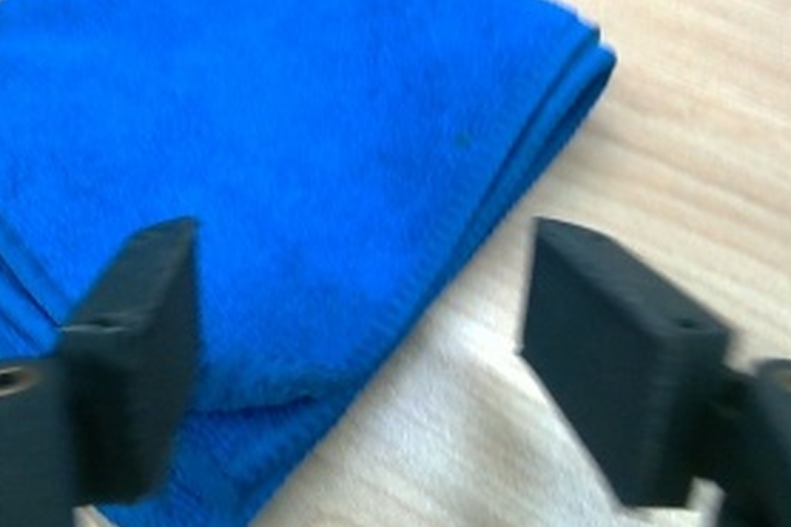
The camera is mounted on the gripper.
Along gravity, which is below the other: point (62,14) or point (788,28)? It's point (788,28).
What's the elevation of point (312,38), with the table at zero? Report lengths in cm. It's 1.8 cm up.
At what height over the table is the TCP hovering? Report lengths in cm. The drop is 3.2 cm.
